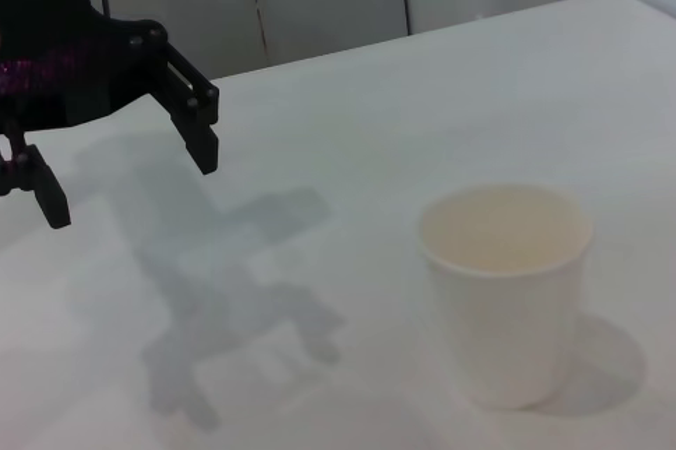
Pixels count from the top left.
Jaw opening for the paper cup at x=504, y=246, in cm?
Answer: around 6.3 cm
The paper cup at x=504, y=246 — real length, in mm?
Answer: around 101 mm
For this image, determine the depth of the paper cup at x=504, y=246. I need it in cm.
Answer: around 38.3 cm
